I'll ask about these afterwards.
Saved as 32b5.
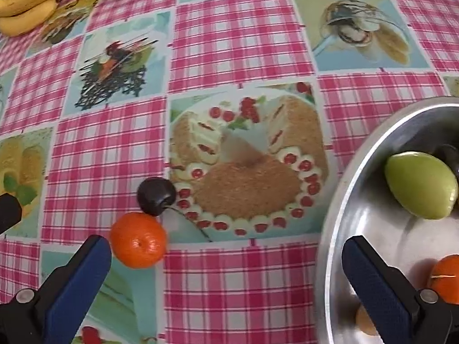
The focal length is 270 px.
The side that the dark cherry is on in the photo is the left.
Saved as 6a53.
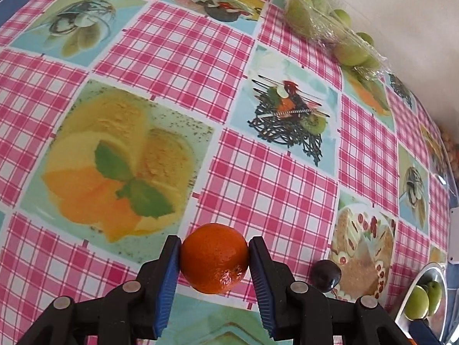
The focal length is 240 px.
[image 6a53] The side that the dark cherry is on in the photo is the right.
